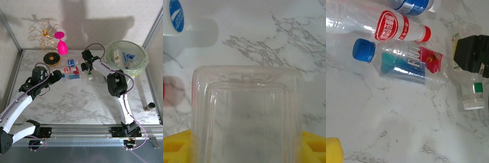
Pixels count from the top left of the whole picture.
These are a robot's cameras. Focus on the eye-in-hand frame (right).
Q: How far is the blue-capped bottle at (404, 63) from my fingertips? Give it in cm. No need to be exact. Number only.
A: 20
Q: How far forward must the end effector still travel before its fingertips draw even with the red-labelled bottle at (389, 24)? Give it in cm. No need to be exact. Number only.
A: 22
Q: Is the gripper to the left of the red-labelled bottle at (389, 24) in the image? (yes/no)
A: no
